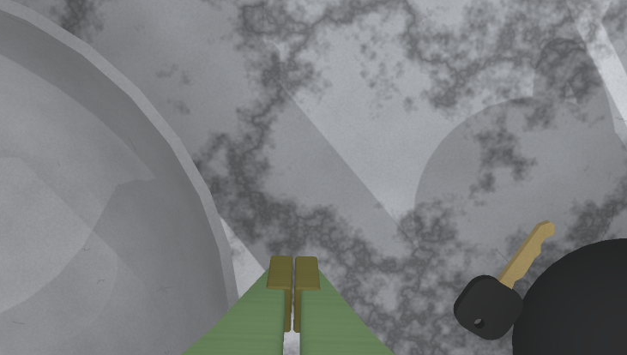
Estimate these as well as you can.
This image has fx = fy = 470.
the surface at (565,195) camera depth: 174 millimeters
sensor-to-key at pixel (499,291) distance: 177 millimeters
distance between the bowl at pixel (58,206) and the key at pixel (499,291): 162 millimeters
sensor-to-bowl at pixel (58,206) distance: 165 millimeters
